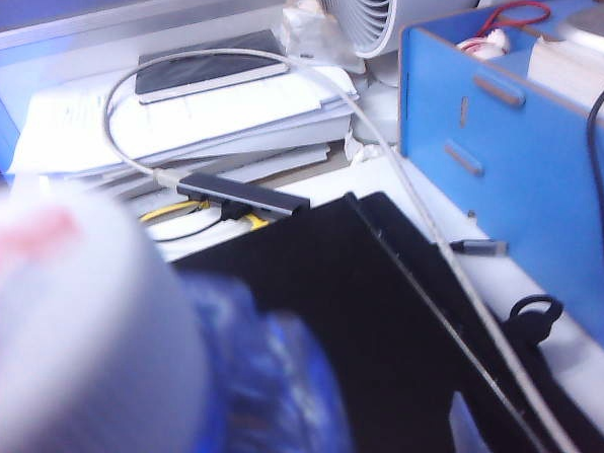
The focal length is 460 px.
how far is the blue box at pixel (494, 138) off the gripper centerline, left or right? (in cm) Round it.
right: 12 centimeters
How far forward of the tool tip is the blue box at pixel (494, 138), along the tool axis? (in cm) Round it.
22 centimeters
